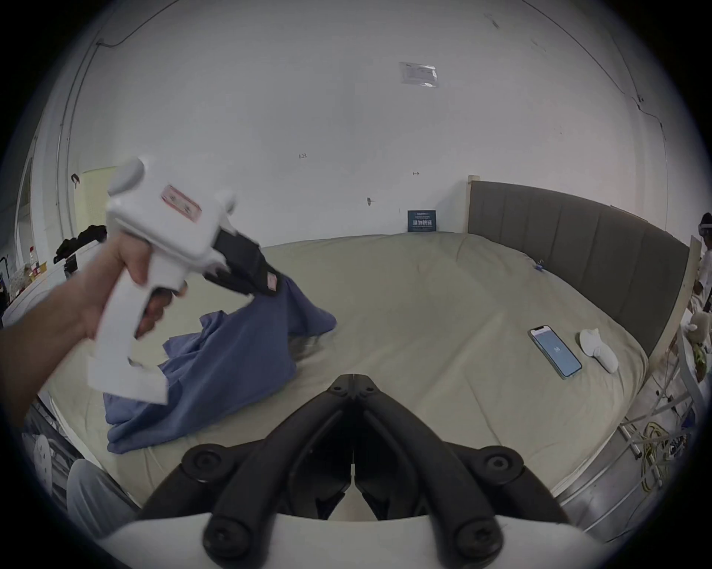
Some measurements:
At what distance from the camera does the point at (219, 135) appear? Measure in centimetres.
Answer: About 83.3 cm.
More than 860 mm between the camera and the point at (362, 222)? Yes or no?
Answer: yes
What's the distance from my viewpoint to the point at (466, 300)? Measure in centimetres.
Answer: About 47.4 cm.
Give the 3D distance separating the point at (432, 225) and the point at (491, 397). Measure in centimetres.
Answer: Close to 108.9 cm.
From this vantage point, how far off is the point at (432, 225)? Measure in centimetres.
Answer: Close to 117.2 cm.
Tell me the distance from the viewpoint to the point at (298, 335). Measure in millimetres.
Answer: Approximately 400 mm.
